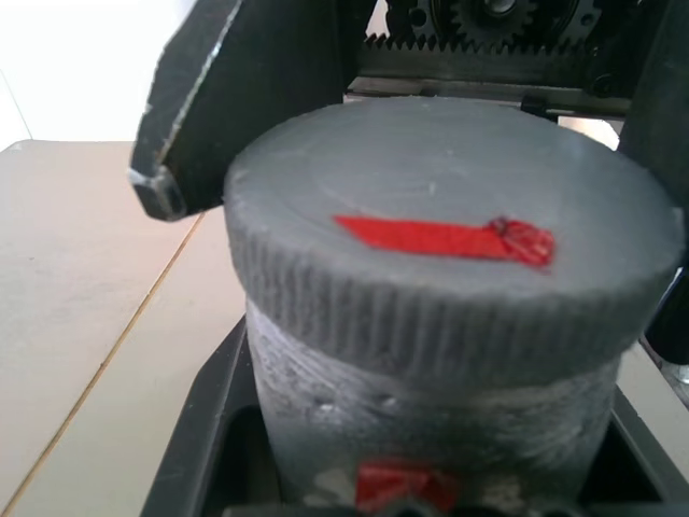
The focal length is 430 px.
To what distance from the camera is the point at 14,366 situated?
0.992ft

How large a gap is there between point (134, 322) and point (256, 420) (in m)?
0.32

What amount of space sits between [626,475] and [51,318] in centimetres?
39.9

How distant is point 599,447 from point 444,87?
0.07m

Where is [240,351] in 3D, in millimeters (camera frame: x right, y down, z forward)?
(-17, 15, 69)

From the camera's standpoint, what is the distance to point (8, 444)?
254mm

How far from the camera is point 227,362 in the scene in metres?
0.07

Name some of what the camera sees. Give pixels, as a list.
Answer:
- jar [431, 432]

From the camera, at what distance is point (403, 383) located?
0.167ft

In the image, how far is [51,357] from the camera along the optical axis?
0.31 m

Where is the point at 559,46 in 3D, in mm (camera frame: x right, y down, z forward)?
(42, -42, 82)

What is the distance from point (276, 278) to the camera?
51 mm

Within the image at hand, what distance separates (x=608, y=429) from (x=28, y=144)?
86.5 cm

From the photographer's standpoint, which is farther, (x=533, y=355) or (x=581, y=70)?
(x=581, y=70)

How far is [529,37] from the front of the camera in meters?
0.08

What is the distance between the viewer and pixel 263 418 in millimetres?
62

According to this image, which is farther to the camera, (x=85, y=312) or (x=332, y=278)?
(x=85, y=312)
